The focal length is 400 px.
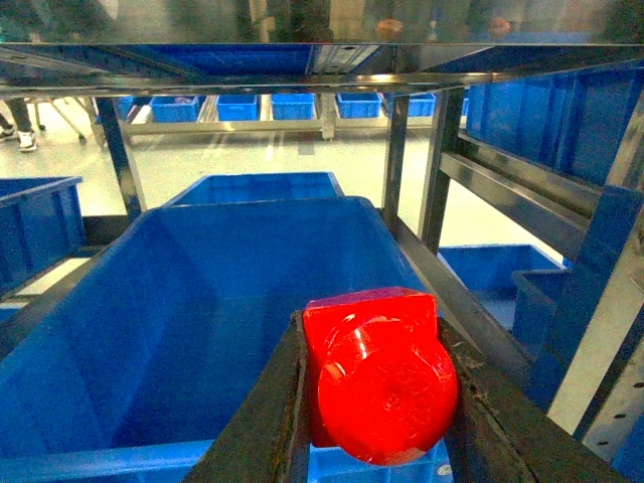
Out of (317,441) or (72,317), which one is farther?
(72,317)

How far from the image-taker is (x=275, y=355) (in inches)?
3.09

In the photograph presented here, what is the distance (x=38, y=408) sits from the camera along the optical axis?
12.23 inches

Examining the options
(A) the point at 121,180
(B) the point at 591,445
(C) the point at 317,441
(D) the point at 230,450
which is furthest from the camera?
(A) the point at 121,180

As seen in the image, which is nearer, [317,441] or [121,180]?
[317,441]

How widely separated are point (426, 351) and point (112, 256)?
465 millimetres

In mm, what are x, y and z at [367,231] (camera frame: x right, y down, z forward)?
(55, -28, 561)

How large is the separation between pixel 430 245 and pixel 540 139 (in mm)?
441

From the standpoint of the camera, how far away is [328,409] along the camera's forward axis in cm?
7.6

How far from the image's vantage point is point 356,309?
0.283 feet

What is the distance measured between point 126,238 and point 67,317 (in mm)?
166

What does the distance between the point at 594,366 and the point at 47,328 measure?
455mm

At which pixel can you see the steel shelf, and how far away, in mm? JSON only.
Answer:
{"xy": [401, 150], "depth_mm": 1037}

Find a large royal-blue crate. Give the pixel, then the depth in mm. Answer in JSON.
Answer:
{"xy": [201, 302], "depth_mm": 660}

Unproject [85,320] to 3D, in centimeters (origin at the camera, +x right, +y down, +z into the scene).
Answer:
(-23.0, 6.5, 38.2)

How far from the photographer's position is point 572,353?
33.2 cm

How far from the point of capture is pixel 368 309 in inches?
3.36

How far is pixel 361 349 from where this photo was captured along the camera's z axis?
7.6 centimetres

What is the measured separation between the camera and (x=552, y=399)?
0.364 meters

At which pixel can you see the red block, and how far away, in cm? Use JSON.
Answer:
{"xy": [378, 386], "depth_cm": 7.4}
